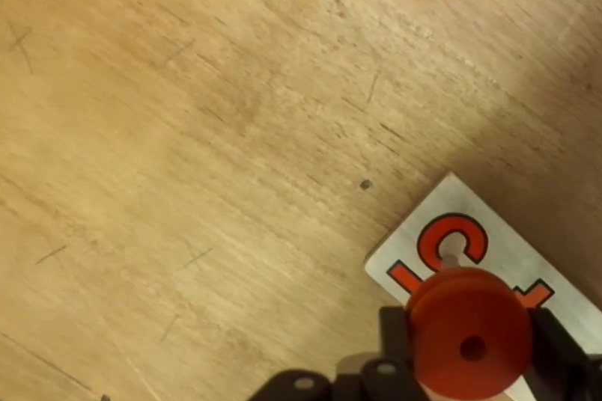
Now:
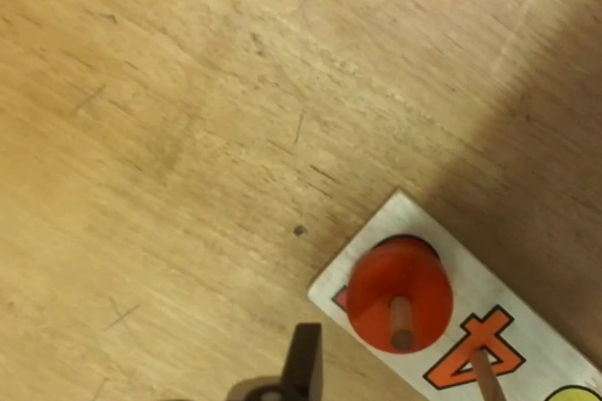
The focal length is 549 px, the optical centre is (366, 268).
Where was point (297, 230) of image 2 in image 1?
[363, 184]
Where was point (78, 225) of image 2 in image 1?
[161, 170]
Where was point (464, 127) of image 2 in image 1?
[527, 92]
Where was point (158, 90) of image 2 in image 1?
[243, 46]
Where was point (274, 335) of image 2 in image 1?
[335, 282]
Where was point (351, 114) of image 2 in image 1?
[422, 76]
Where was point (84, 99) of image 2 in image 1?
[175, 51]
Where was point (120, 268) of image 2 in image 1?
[197, 213]
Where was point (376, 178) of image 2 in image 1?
[440, 137]
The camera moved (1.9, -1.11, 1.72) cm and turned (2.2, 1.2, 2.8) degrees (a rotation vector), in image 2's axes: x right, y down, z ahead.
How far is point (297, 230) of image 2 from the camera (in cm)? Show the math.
Match in image 1: (363, 184)
Lens distortion: small
With the camera's turn undone = (363, 184) rotated by (-2.2, -1.2, -2.8) degrees = (348, 206)
Shift in x = 348 - 297 = 51 px
Pixels from centre = 348 - 366 = -18 px
Depth = (focal length * move right - pixels from centre * move ahead) / shift = (549 * 1.9 - (-18) * 1.72) / 51 = (1043.1 - (-30.96)) / 51 = 1074.06 / 51 = 21.1 cm
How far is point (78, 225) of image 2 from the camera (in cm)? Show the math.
Match in image 1: (161, 170)
Lens distortion: small
With the camera's turn undone = (161, 170) rotated by (-2.2, -1.2, -2.8) degrees = (145, 201)
Shift in x = 145 - 78 = 67 px
Pixels from centre = 145 - 366 = -221 px
Depth = (focal length * move right - pixels from centre * move ahead) / shift = (549 * 1.9 - (-221) * 1.72) / 67 = (1043.1 - (-380.12)) / 67 = 1423.22 / 67 = 21.2 cm
